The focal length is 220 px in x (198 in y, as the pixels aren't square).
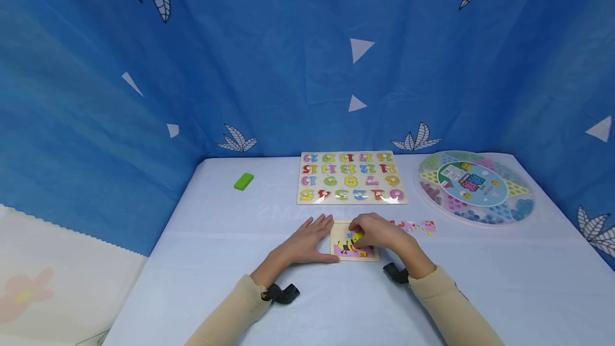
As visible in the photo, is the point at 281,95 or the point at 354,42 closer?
the point at 354,42

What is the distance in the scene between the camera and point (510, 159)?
658 mm

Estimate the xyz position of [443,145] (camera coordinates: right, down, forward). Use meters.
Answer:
(0.418, -0.094, 0.682)

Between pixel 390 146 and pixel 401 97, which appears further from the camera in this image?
pixel 390 146

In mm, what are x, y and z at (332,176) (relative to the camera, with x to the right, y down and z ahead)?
(72, 13, 661)

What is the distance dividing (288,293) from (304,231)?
145mm

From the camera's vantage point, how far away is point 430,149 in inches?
27.34

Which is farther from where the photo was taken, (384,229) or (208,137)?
(208,137)

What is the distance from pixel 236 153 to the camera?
2.475ft

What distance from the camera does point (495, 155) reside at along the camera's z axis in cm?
67.3

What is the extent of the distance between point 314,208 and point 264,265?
0.673ft

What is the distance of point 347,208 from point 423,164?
0.921 feet

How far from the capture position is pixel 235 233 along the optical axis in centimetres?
55.6

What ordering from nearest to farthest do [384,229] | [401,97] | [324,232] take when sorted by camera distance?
[384,229] → [324,232] → [401,97]

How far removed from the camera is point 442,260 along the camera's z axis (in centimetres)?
47.6

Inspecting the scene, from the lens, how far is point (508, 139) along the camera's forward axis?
63.5cm

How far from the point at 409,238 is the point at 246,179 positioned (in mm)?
467

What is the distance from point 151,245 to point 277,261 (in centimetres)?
33.4

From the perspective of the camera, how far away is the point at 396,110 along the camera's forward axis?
0.601 metres

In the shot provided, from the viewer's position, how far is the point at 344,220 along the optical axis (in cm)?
56.3

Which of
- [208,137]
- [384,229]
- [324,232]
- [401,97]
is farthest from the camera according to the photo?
[208,137]

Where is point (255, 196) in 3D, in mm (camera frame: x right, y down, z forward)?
(-152, 74, 635)

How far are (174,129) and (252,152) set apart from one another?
0.789 ft
